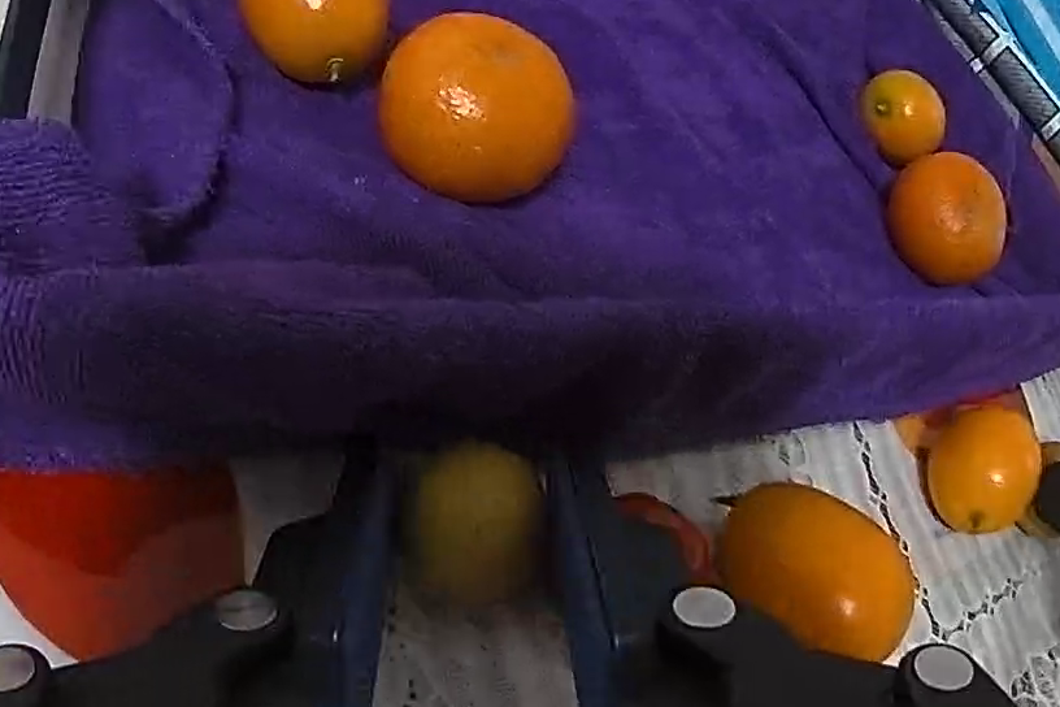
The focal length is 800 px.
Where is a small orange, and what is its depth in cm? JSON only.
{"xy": [479, 111], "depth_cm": 14.8}
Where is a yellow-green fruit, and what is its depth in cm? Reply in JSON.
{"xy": [472, 533], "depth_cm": 10.7}
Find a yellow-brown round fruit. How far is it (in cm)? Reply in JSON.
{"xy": [804, 556], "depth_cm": 12.1}
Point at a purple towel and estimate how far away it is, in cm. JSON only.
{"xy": [111, 328], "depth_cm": 8.9}
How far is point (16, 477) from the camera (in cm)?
10.2
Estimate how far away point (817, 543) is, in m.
0.122
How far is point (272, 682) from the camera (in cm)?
7.0
